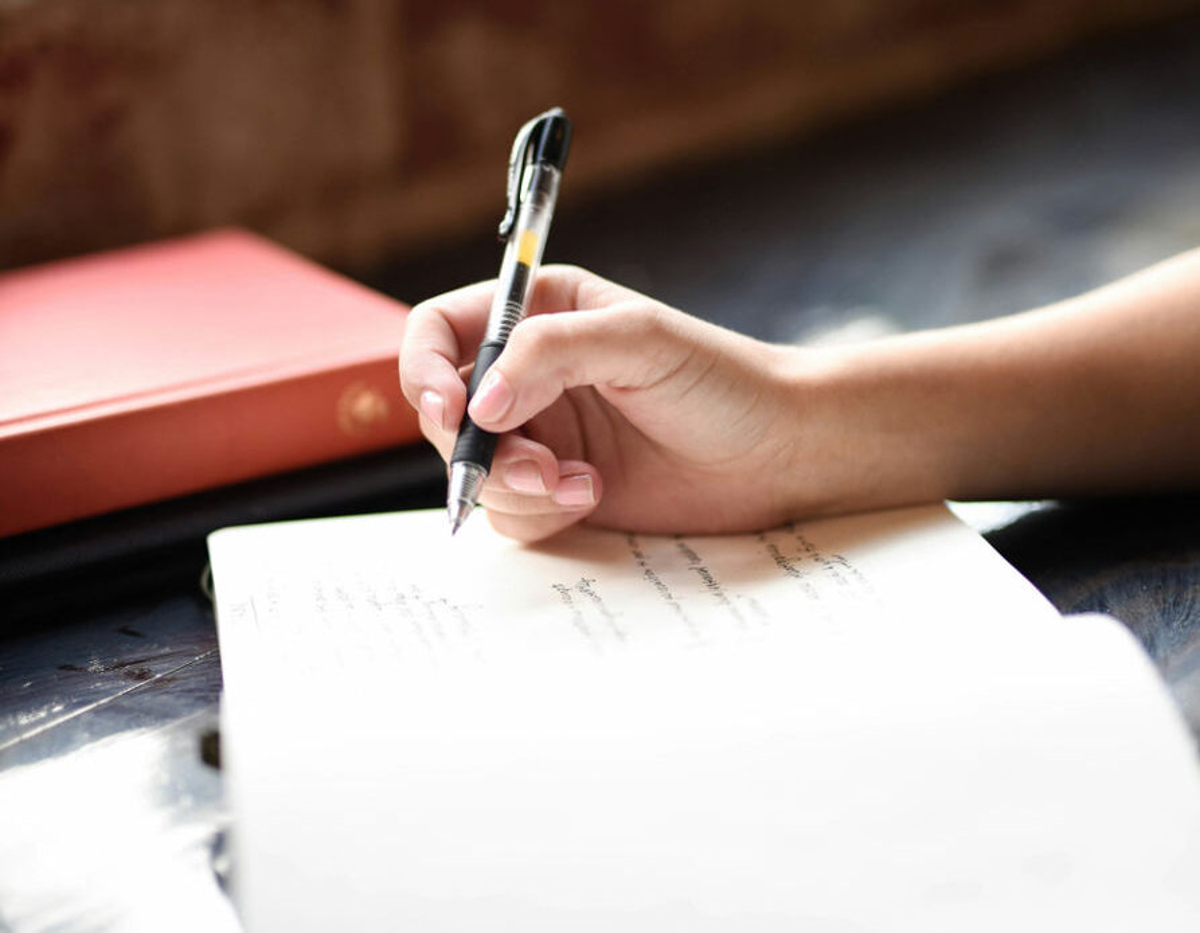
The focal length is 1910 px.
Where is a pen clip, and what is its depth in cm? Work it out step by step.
Position in the image: (519, 171)
Edge pixels: (501, 241), (539, 113)
Span in pixels = √((539 − 501)² + (241 − 113)²) = 134 px
True span ≈ 4.4 cm
Depth = focal length × true span ÷ span in pixels = 1910 × 4.4 ÷ 134 = 62.7 cm
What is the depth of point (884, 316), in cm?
78.5
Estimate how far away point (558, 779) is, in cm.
46.2
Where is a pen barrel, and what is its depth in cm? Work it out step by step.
Position in the image: (523, 253)
Edge pixels: (497, 340), (550, 166)
Span in pixels = √((550 − 497)² + (340 − 166)²) = 182 px
True span ≈ 5.9 cm
Depth = focal length × true span ÷ span in pixels = 1910 × 5.9 ÷ 182 = 61.9 cm
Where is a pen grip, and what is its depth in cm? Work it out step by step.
Position in the image: (470, 430)
Edge pixels: (470, 463), (489, 340)
Span in pixels = √((489 − 470)² + (463 − 340)²) = 124 px
True span ≈ 3.7 cm
Depth = focal length × true span ÷ span in pixels = 1910 × 3.7 ÷ 124 = 57.0 cm
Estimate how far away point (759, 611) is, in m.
0.540
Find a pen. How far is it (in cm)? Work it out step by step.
Position in the image: (511, 289)
Edge pixels: (450, 531), (555, 108)
Span in pixels = √((555 − 450)² + (531 − 108)²) = 436 px
True span ≈ 14.1 cm
Depth = focal length × true span ÷ span in pixels = 1910 × 14.1 ÷ 436 = 61.8 cm
